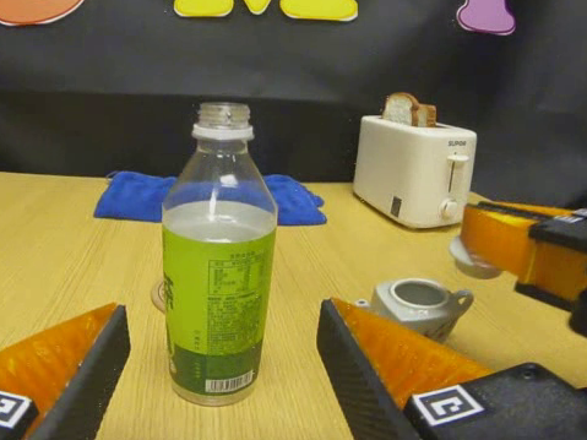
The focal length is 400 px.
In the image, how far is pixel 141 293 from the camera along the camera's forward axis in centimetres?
33.5

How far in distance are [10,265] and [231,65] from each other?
49.5cm

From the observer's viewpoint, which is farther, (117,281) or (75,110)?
(75,110)

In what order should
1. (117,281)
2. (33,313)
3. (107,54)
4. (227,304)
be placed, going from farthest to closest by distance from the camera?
(107,54), (117,281), (33,313), (227,304)

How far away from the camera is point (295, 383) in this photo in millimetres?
254

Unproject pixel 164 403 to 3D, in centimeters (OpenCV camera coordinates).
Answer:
(-7.4, 13.9, 21.6)

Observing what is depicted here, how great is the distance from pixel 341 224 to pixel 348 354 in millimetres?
432

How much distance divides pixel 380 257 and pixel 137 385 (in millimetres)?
315

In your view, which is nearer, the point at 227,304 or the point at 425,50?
the point at 227,304

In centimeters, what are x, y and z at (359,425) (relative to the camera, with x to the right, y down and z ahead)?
(2.3, 7.1, 10.1)

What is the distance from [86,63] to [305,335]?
0.61 m

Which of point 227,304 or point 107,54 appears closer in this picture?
point 227,304

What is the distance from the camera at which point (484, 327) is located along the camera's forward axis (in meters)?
0.32

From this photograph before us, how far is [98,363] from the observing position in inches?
4.12

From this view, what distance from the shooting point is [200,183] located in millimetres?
173

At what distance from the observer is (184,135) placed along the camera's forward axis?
0.65m

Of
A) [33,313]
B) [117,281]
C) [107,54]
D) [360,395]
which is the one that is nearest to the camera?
[360,395]

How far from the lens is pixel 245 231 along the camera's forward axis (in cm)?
17.4

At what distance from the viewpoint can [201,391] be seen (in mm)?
214

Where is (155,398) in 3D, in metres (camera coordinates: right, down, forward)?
(-0.081, 0.138, 0.219)

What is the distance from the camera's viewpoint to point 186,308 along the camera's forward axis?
187mm

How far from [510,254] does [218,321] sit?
6.36 inches

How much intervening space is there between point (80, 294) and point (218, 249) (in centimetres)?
22.1
